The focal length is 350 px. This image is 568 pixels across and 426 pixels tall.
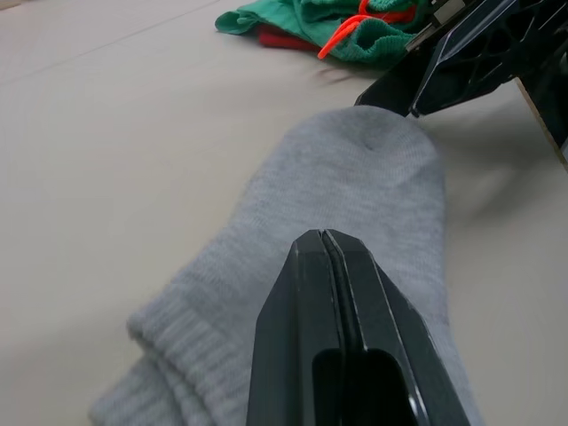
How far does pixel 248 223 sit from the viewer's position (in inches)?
4.53

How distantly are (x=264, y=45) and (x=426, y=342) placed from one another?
0.310 metres

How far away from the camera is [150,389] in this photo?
0.075 m

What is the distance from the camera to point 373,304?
0.207ft

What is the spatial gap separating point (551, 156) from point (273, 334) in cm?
19.0

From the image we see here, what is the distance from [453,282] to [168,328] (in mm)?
86

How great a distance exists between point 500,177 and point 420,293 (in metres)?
0.091

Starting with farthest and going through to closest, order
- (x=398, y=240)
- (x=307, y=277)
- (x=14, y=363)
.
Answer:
(x=398, y=240), (x=14, y=363), (x=307, y=277)

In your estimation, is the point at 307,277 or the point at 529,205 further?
the point at 529,205

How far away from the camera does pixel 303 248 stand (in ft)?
0.252

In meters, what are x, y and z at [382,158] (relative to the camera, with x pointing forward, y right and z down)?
(0.145, 0.041, -0.022)

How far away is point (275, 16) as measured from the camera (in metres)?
0.329

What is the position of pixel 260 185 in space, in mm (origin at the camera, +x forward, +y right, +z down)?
(130, -9, -10)

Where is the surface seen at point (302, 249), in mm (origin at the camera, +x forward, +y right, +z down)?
(76, 4, 8)

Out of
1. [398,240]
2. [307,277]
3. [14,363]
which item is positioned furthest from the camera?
[398,240]

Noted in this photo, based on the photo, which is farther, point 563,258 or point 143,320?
point 563,258

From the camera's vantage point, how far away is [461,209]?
13.7 centimetres

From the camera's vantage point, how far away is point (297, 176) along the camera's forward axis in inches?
5.33

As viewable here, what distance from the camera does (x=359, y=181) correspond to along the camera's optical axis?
5.33 inches

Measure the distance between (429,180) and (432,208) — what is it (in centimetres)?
1.4

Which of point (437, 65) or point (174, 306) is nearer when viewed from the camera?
point (174, 306)

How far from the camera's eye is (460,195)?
5.66 inches
